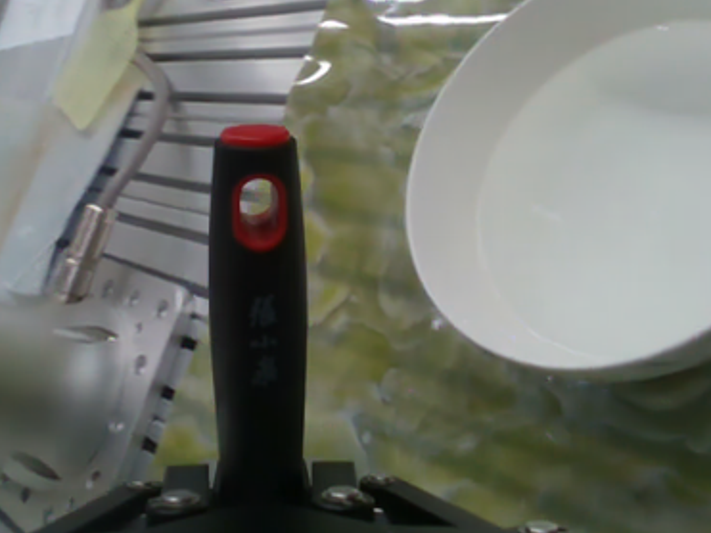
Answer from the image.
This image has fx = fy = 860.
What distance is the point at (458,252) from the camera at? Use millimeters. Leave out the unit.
420
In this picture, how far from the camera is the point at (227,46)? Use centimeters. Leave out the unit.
73.3
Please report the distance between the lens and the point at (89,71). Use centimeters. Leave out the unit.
87.2
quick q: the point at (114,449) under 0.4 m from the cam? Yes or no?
no
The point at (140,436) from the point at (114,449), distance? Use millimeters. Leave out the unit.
25
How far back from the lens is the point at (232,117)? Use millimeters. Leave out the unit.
692
